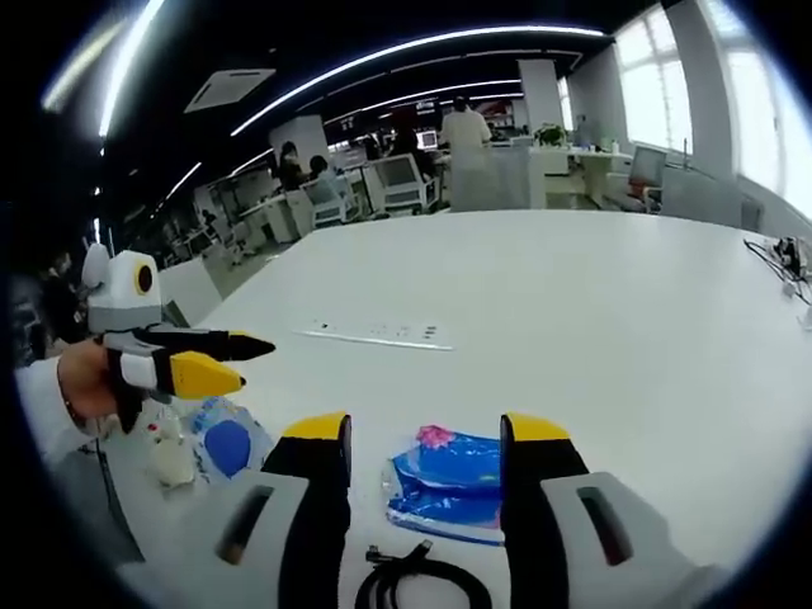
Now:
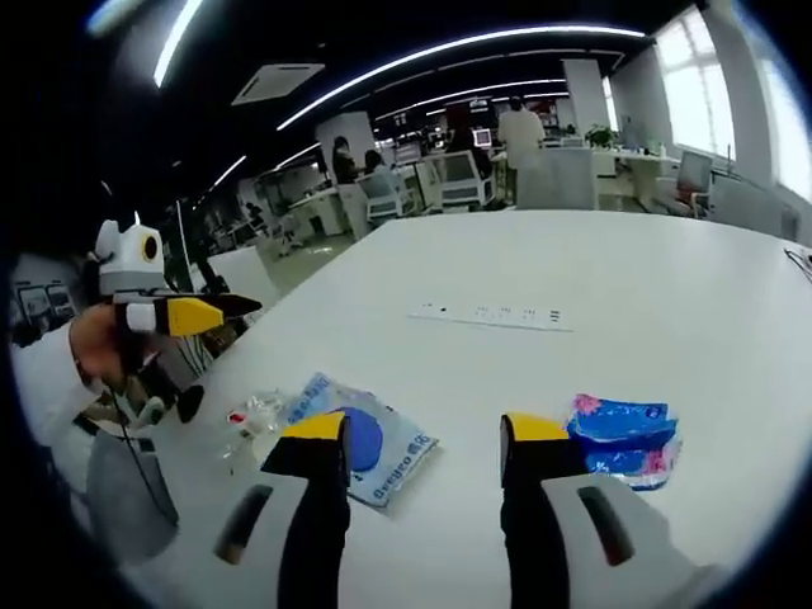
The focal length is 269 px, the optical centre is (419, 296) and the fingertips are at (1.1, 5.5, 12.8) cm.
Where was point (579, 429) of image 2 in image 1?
[414, 468]
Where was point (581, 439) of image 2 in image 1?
[410, 479]
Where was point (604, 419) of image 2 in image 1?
[451, 457]
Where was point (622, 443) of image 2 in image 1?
[453, 490]
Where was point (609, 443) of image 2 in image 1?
[440, 488]
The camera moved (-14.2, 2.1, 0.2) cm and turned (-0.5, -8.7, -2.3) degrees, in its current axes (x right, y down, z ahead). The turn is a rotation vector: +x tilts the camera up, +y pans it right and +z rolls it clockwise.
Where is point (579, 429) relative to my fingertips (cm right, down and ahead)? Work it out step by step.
Same point in image 1: (414, 468)
Lens distortion: too large to triangulate
Depth by eye ≈ 20.5 cm
Right of the camera ≈ 15.6 cm
Down from the camera ≈ 13.0 cm
From the fingertips = (right, down, depth) − fingertips = (15.6, 13.0, 20.5) − (1.1, 5.5, 12.8) = (14.5, 7.5, 7.7) cm
Is that point where the fingertips would close? no
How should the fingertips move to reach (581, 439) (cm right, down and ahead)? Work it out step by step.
Same point in image 1: (410, 479)
Lens distortion: too large to triangulate
Depth by eye ≈ 19.8 cm
Right of the camera ≈ 15.7 cm
Down from the camera ≈ 13.9 cm
From the fingertips = (right, down, depth) − fingertips = (15.7, 13.9, 19.8) − (1.1, 5.5, 12.8) = (14.6, 8.4, 7.0) cm
Is that point where the fingertips would close? no
